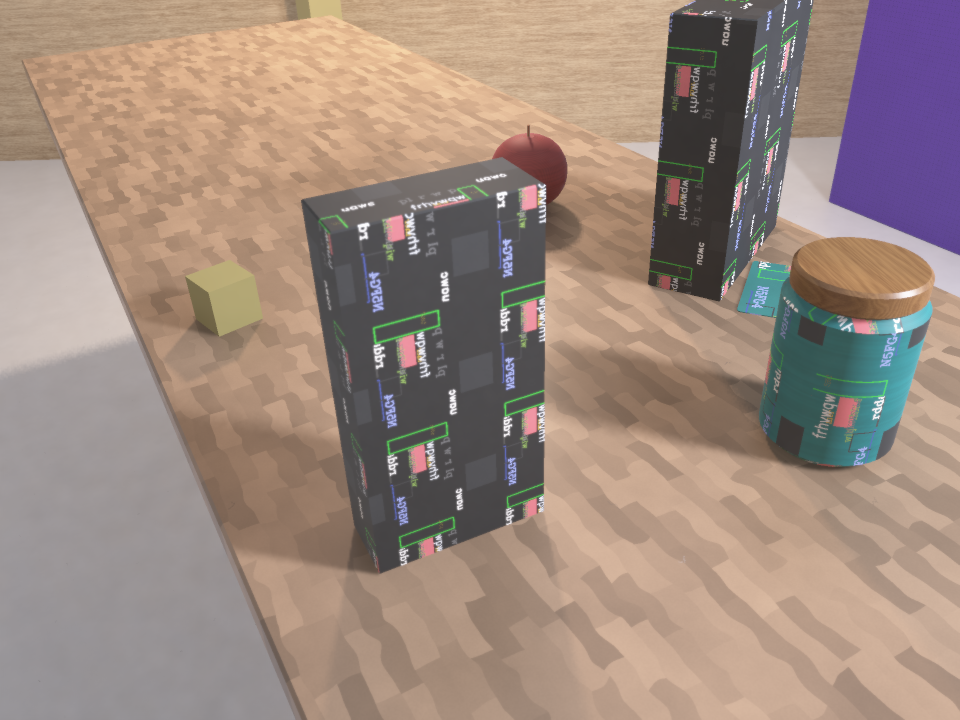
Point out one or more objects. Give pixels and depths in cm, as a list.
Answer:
- block (224,297): 60.4 cm
- box (435,351): 36.4 cm

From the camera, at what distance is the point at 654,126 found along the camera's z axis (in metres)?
2.81

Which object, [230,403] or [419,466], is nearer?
[419,466]

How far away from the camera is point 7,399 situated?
1.70 meters

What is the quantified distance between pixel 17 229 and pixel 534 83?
1628 mm

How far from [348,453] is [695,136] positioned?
337 millimetres

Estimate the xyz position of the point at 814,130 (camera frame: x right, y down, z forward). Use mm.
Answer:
(1115, -765, 2805)

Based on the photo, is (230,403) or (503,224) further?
(230,403)

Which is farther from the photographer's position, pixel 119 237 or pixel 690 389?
pixel 119 237

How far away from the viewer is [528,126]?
753 mm

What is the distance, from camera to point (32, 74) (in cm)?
128.8

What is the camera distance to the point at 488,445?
0.41 metres

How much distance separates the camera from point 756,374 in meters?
0.55

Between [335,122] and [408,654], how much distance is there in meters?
0.79

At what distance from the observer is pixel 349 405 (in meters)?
0.37

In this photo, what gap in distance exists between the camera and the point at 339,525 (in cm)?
44.6

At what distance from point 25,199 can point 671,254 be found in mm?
2555

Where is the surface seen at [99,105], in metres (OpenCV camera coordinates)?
(-0.512, -0.342, 1.132)
